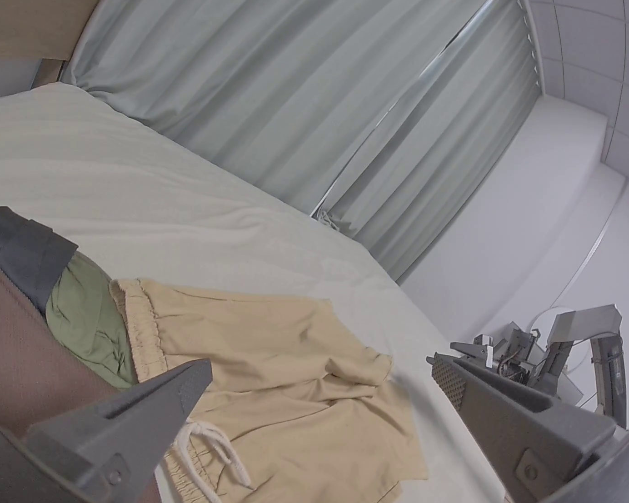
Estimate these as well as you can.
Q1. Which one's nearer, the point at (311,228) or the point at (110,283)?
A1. The point at (110,283)

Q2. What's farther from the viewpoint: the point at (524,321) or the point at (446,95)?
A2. The point at (524,321)

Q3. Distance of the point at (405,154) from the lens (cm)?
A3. Approx. 137.3 centimetres

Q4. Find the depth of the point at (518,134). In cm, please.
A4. Approx. 174.2 centimetres

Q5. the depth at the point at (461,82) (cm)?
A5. Approx. 117.4 centimetres

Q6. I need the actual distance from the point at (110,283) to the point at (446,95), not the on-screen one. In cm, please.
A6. Approx. 177.5 centimetres

